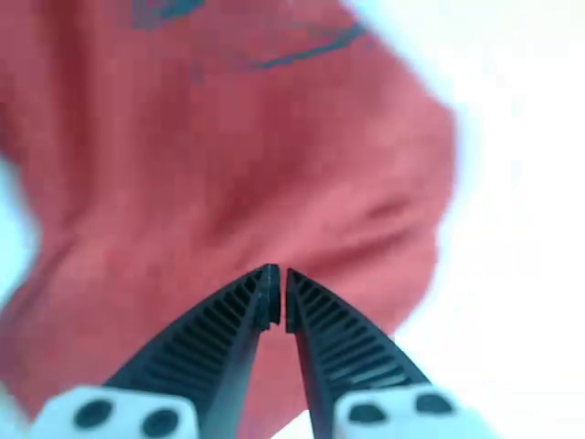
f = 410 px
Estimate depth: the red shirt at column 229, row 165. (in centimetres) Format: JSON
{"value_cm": 17.8}
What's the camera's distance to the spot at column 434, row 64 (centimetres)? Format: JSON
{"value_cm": 18.9}
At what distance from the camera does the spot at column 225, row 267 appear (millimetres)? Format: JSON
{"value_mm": 180}
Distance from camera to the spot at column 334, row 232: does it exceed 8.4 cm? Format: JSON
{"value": true}
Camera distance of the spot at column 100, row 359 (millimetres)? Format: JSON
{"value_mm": 175}
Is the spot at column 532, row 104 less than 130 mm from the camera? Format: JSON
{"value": false}
